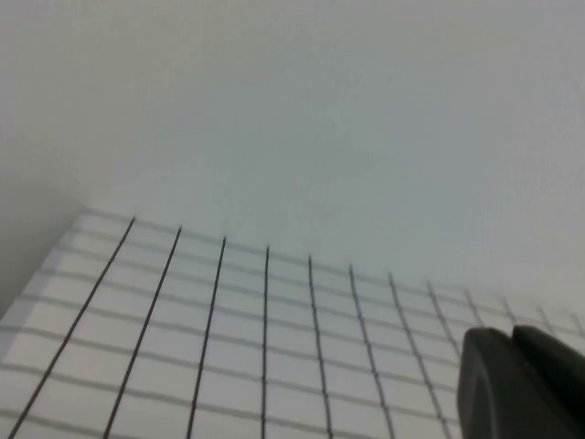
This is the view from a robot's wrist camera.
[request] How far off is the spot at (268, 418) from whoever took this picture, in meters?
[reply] I'd say 0.43 meters.
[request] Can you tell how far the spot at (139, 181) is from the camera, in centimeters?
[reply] It's about 60 centimeters away.
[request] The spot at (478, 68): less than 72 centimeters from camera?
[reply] Yes.
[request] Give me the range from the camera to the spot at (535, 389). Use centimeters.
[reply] It's about 8 centimeters away.
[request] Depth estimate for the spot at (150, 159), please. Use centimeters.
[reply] I'd estimate 58 centimeters.
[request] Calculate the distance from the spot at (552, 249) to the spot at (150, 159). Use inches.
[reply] Approximately 19 inches.
